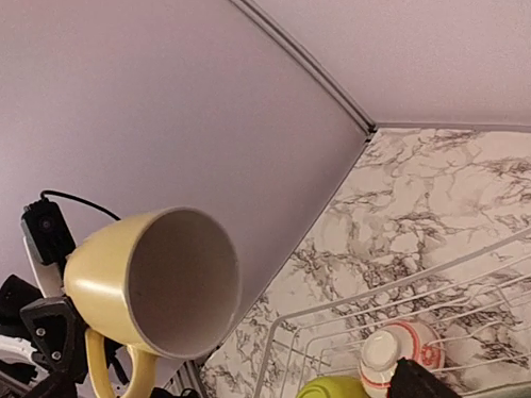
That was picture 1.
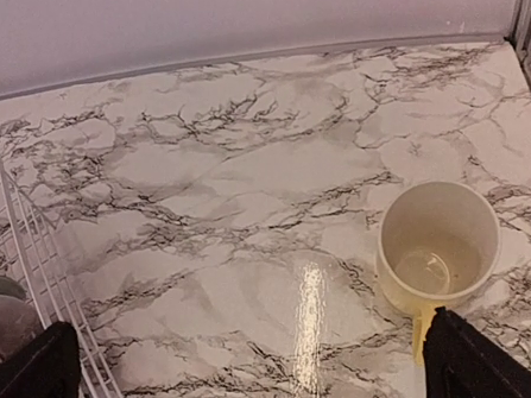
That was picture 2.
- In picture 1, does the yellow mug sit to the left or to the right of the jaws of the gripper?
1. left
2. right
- 1
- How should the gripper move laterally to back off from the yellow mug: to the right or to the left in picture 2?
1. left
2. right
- 1
